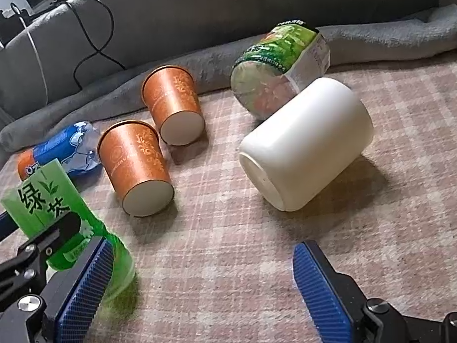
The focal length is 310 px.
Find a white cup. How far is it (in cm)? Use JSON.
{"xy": [297, 153], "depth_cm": 20.2}
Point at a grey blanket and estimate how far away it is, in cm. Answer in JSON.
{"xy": [435, 31], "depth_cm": 25.3}
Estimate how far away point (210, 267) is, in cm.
23.6
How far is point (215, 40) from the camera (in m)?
0.40
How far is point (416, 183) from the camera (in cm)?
20.4
